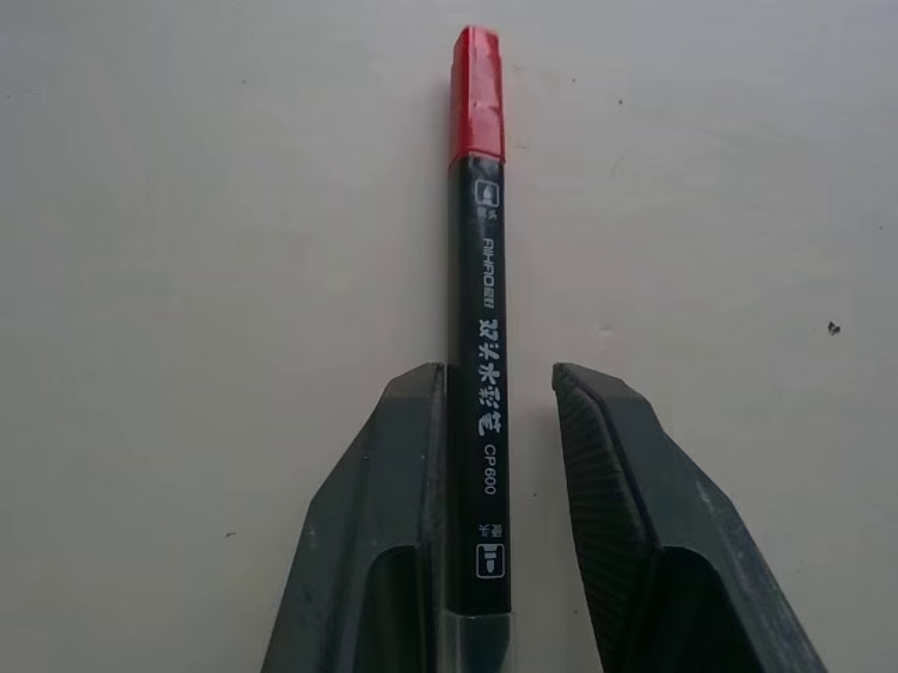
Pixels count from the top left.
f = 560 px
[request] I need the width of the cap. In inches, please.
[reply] Around 0.4 inches, I'd say.
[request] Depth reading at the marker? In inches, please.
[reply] Close to 3.9 inches.
